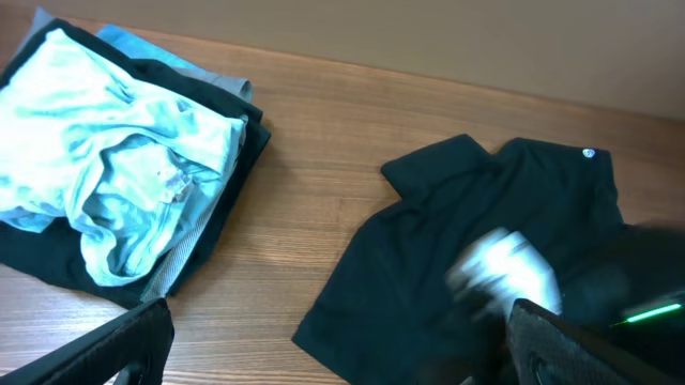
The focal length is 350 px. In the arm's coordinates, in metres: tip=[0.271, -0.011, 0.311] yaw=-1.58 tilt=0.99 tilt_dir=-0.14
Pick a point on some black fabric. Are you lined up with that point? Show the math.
Black fabric: pixel (383, 325)
Going straight down, the gripper lands at: (281, 372)
Gap right in the image: about 0.118 m
Gap up in the image: about 0.053 m
Image right, in the arm's axes = (cos(yaw), sin(yaw)) = (cos(-1.58), sin(-1.58)) = (-0.009, -1.000)
Image up, in the arm's axes = (-sin(yaw), cos(yaw)) = (1.000, -0.009)
Move = gap right * image right + gap up * image up = 0.118 * (-0.009, -1.000) + 0.053 * (1.000, -0.009) = (0.052, -0.118) m
New position = tip + move = (0.271, -0.011) + (0.052, -0.118) = (0.323, -0.129) m
Length of the move = sqrt(0.052^2 + (-0.118)^2) = 0.129 m
Lined up (within 0.02 m)? 0.129 >= 0.02, so no
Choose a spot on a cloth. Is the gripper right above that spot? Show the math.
Cloth: pixel (120, 151)
Going straight down, the gripper lands at: (281, 372)
Gap right in the image: about -0.164 m
Gap up in the image: about 0.163 m
Image right, in the arm's axes = (cos(yaw), sin(yaw)) = (cos(-1.58), sin(-1.58)) = (-0.009, -1.000)
Image up, in the arm's axes = (-sin(yaw), cos(yaw)) = (1.000, -0.009)
Move = gap right * image right + gap up * image up = -0.164 * (-0.009, -1.000) + 0.163 * (1.000, -0.009) = (0.164, 0.163) m
New position = tip + move = (0.271, -0.011) + (0.164, 0.163) = (0.435, 0.152) m
Length of the move = sqrt(0.164^2 + 0.163^2) = 0.231 m
Lined up (within 0.02 m)? 0.231 >= 0.02, so no
